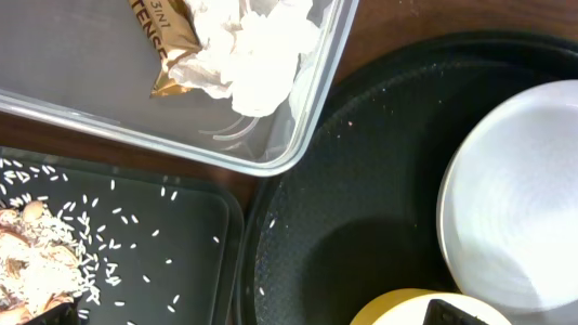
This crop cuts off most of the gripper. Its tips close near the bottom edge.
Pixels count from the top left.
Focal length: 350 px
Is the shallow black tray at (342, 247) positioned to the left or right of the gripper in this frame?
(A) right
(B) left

A

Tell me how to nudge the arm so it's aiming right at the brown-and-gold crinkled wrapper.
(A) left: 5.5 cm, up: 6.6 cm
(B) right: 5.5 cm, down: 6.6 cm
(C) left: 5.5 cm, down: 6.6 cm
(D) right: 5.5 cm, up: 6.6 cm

A

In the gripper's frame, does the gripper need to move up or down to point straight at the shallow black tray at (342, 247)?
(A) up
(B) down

B

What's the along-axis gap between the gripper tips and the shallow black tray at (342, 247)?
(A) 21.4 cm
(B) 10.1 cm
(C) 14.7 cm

C

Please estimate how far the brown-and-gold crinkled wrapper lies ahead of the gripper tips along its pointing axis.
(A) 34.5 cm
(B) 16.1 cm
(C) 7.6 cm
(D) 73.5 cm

B

